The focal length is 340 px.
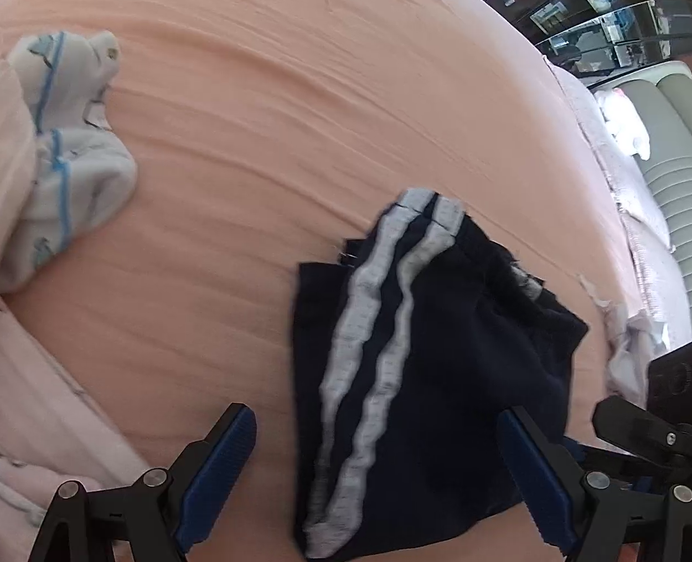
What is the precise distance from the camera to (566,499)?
5.6 centimetres

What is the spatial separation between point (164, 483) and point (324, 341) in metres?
0.082

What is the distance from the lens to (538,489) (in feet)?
0.229

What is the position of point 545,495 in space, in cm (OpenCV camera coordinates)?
(5.2, 5.6, 6.5)

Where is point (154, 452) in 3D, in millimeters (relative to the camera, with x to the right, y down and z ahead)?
(-66, 55, 91)

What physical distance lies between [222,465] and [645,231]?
880mm

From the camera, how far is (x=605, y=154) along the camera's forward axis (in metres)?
0.639

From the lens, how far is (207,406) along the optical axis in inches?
4.21

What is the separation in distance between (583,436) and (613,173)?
0.699 metres

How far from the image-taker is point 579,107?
2.384ft

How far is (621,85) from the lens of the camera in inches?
35.92

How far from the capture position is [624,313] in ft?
0.996

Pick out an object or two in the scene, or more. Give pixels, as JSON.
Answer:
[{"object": "peach bedsheet", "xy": [269, 128]}]

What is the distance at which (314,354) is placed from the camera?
13.0cm

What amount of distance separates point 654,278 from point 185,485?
2.648 feet
